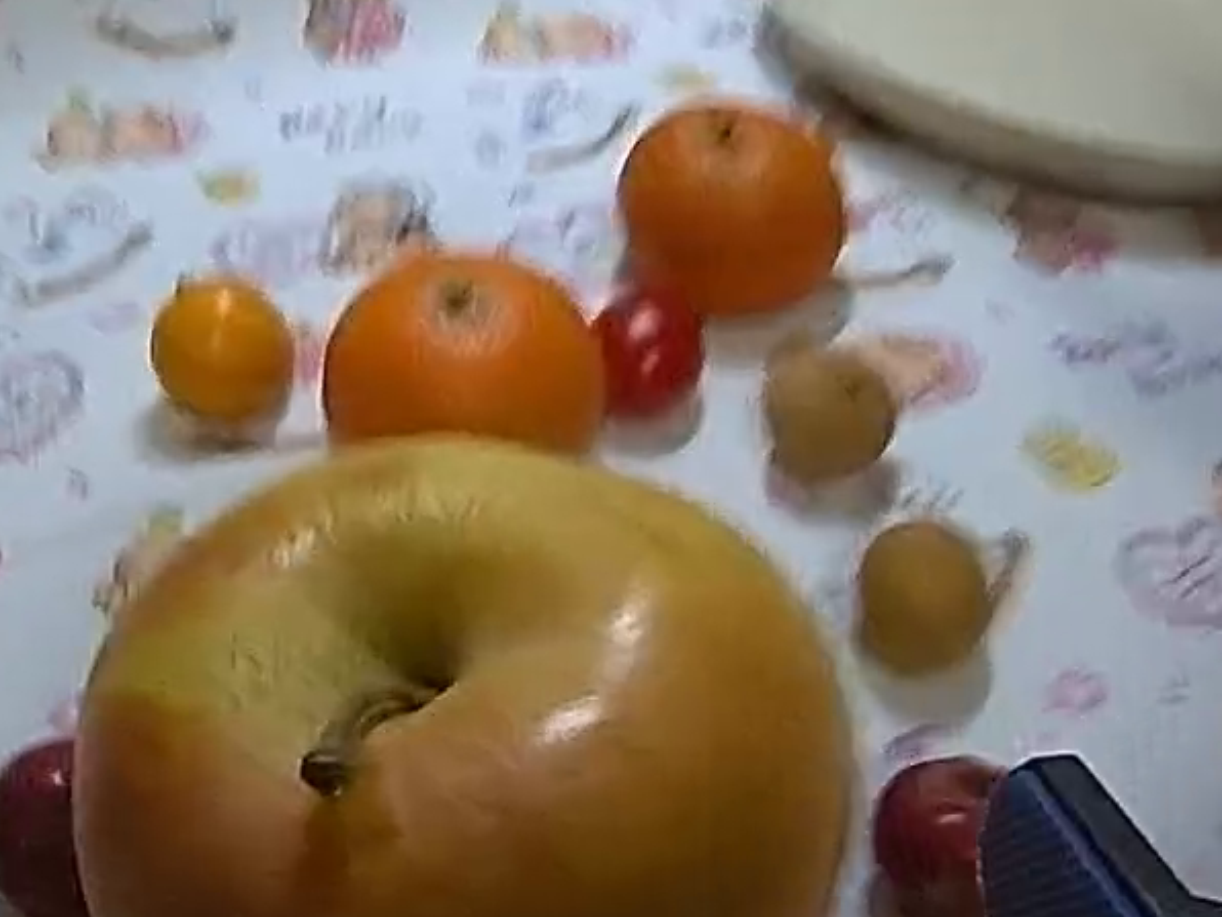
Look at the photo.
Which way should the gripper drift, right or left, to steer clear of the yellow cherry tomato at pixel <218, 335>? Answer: Right
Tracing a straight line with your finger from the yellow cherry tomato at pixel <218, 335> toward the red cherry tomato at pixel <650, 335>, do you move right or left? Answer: Right
